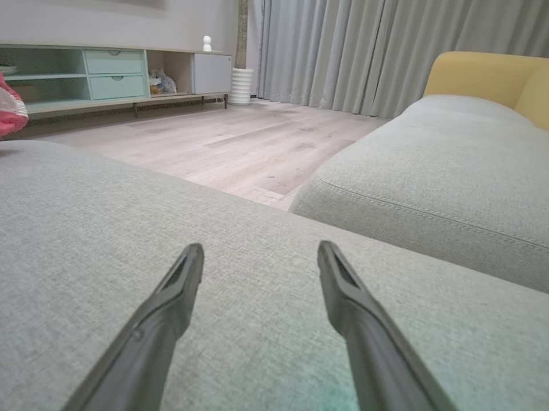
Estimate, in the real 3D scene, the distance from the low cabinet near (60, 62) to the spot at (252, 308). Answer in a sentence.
In the real scene, the low cabinet near (60, 62) and the spot at (252, 308) are separated by 2.31 meters, point to point.

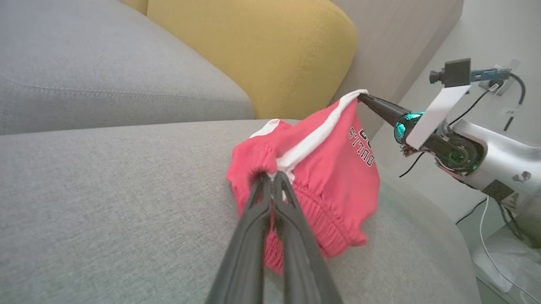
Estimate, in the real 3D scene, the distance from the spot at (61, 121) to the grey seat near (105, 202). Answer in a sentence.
In the real scene, the spot at (61, 121) and the grey seat near (105, 202) are separated by 0.29 meters, point to point.

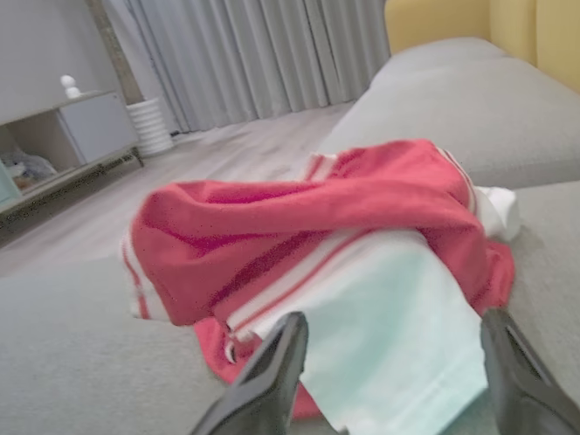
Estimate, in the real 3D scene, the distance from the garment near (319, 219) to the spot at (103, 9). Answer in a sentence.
In the real scene, the garment near (319, 219) and the spot at (103, 9) are separated by 3.64 meters, point to point.

